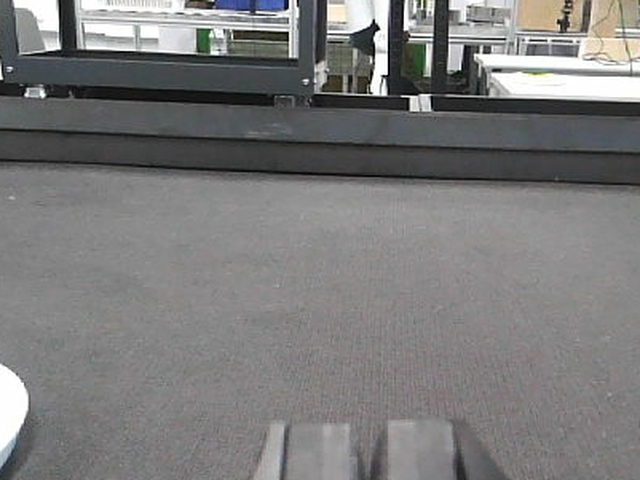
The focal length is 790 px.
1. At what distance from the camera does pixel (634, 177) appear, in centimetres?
99.0 centimetres
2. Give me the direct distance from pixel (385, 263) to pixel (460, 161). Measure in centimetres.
36.6 centimetres
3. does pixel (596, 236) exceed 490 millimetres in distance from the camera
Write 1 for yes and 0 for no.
1
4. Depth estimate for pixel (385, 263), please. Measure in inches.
26.9 inches
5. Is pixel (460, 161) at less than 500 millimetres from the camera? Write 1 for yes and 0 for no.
0
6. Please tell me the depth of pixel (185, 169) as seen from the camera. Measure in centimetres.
105.9 centimetres
